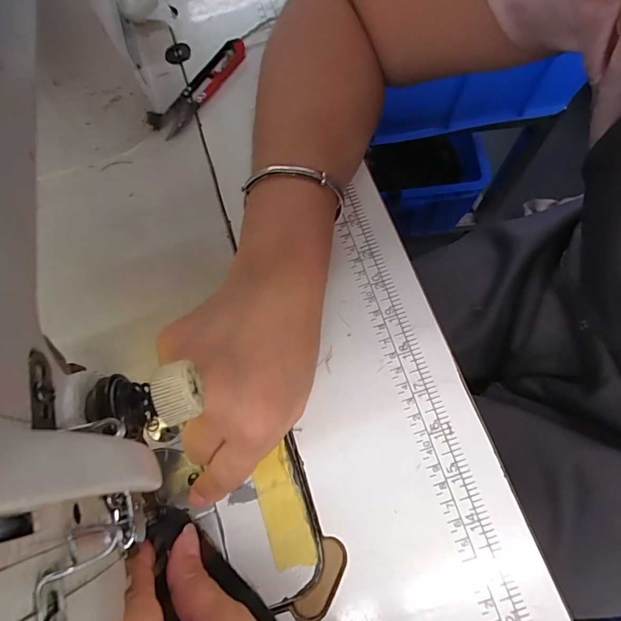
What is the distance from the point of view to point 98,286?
29.1 cm

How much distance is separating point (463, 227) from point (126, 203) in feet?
2.672

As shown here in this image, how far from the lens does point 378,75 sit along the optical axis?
0.908 feet

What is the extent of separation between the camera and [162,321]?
0.285 metres

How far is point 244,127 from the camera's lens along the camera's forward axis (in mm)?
327

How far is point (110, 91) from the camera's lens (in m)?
0.282

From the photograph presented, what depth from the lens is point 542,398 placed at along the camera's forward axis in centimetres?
36.9

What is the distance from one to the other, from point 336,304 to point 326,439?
87 millimetres

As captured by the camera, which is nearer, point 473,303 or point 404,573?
point 404,573

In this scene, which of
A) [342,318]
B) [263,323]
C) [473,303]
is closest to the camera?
[263,323]

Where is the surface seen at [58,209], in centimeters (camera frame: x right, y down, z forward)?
(-19.2, -7.7, 31.2)

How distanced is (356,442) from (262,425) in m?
0.085

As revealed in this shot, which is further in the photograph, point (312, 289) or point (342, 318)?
point (342, 318)

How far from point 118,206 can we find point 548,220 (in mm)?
422

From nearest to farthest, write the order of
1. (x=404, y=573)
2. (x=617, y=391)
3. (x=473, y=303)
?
1. (x=404, y=573)
2. (x=617, y=391)
3. (x=473, y=303)

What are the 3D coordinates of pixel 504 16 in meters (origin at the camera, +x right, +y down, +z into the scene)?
(0.105, -0.160, 0.223)

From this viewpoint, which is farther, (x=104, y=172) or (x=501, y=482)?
(x=104, y=172)

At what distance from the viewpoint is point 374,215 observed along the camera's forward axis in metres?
0.294

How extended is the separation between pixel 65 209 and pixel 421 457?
1.012ft

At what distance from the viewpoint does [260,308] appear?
206mm

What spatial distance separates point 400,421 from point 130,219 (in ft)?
0.785

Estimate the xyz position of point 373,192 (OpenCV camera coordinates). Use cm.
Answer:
(4.6, -8.7, 30.2)

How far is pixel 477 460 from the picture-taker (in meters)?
0.241
